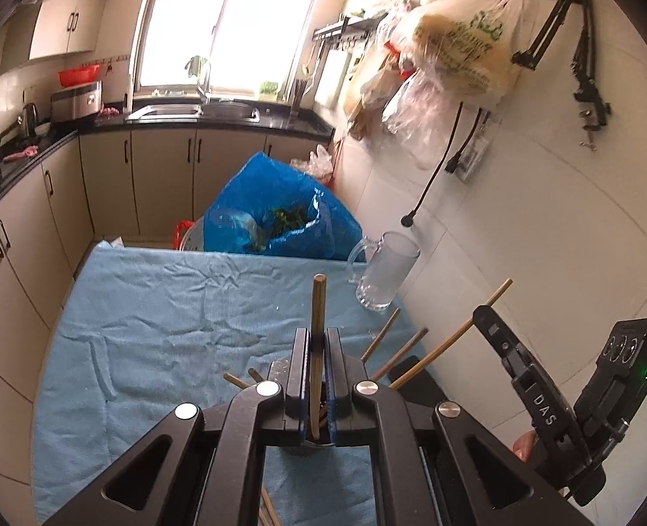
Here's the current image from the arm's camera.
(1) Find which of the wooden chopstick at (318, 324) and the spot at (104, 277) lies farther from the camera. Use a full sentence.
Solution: Checking the wooden chopstick at (318, 324) against the spot at (104, 277), the farther from the camera turns out to be the spot at (104, 277).
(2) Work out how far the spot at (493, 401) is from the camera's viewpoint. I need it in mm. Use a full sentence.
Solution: The spot at (493, 401) sits 420mm from the camera.
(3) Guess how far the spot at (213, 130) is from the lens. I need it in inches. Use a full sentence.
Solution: The camera is separated from the spot at (213, 130) by 44.2in.
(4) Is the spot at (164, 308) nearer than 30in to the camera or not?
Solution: Yes.
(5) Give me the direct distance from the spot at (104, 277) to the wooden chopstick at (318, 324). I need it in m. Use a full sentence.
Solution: Measured point to point, the spot at (104, 277) and the wooden chopstick at (318, 324) are 0.500m apart.
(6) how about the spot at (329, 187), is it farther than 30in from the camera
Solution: Yes.
